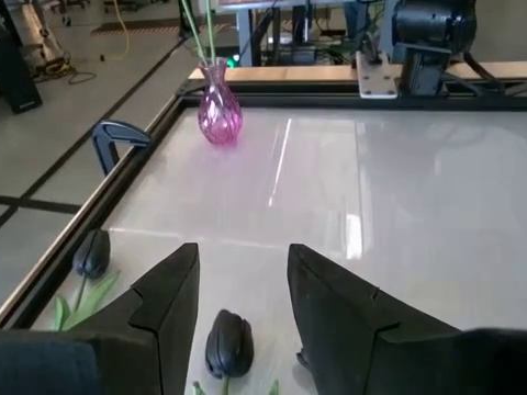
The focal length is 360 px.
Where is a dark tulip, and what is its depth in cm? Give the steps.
Position in the image: (230, 342)
Opposite edges: (207, 342), (253, 347)
Size in pixels = √((253 - 207)² + (347 - 342)²) = 46 px
Actual size ≈ 3.3 cm
Depth = focal length · actual size / size in pixels = 360 · 3.3 / 46 = 25.8 cm
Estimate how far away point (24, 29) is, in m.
4.13
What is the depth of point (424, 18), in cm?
43.3
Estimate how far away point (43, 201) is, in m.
1.92
